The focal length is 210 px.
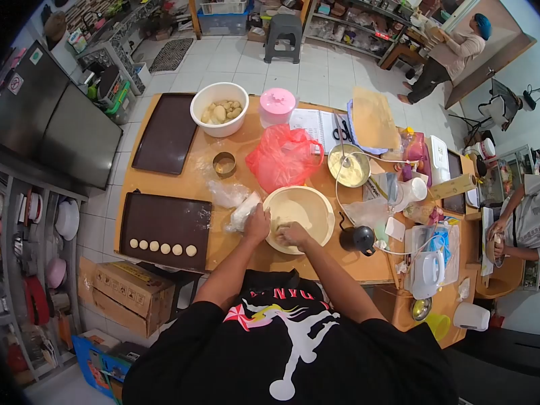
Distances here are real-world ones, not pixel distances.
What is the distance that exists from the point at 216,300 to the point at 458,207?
4.181ft

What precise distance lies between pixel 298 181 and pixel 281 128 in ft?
0.639

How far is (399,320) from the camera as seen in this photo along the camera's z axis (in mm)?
644

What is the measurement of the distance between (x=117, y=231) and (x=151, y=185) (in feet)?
0.775

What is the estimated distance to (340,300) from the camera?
1.291ft

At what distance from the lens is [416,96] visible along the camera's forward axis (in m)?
1.759

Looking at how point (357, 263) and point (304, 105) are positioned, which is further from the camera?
point (304, 105)

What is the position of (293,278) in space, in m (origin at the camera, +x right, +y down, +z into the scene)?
(0.056, 0.185, 0.484)

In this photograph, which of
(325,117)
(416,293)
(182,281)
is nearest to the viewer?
(416,293)

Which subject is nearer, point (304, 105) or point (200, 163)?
point (200, 163)

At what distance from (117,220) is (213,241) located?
1.385 ft

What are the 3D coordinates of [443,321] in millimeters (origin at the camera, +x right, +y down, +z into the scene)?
(723, 504, 534)

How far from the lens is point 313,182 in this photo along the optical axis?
770 millimetres

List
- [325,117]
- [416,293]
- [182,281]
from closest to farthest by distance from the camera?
[416,293]
[325,117]
[182,281]

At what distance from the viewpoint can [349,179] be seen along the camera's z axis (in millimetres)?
733

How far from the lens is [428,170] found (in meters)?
0.749

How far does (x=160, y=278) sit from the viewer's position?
2.828 feet

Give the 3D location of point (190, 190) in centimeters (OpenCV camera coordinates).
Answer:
(-29.0, -4.4, 71.5)

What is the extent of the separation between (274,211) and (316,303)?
0.392 m

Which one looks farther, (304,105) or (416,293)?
(304,105)

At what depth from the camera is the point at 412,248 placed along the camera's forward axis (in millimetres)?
669

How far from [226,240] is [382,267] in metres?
0.609

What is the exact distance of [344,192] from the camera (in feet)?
2.407
